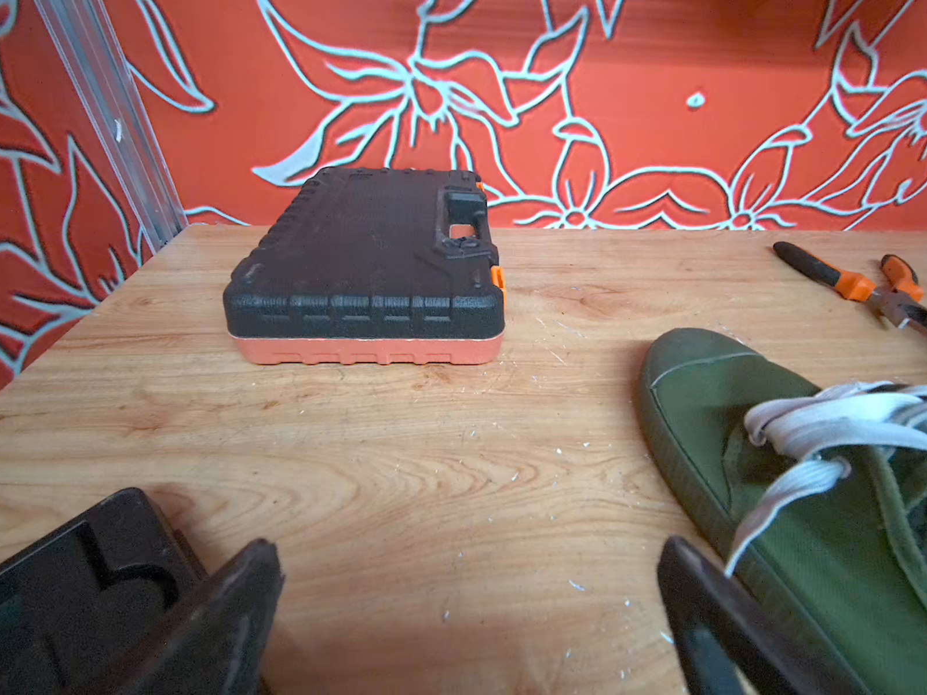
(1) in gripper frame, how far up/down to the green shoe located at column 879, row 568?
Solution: down: 4.7 cm
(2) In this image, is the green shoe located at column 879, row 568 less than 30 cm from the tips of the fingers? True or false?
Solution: true
